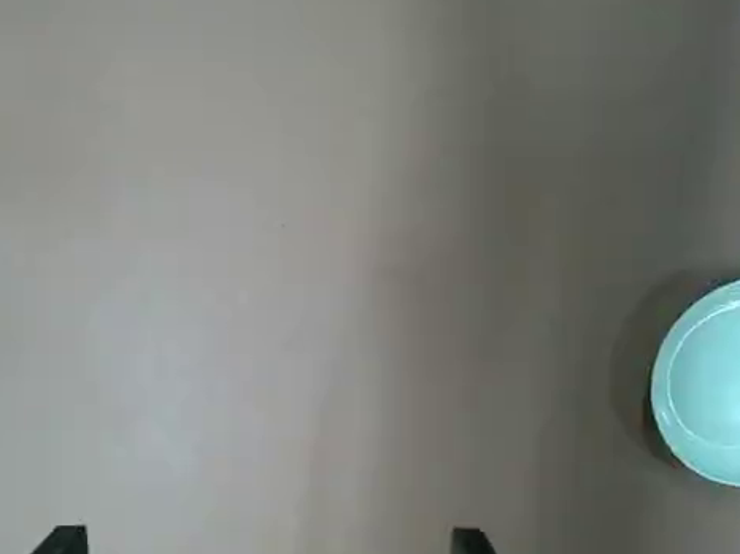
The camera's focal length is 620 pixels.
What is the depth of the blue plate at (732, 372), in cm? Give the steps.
True size ≈ 19.0 cm
Opposite edges: (731, 283), (731, 484)
Size in the image = 484 - 283 = 201 px
Distance = focal length × true size / size in the image = 620 × 19.0 / 201 = 58.6 cm
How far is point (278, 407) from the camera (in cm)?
59.3
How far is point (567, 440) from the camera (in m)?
0.60
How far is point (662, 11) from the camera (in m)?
0.54
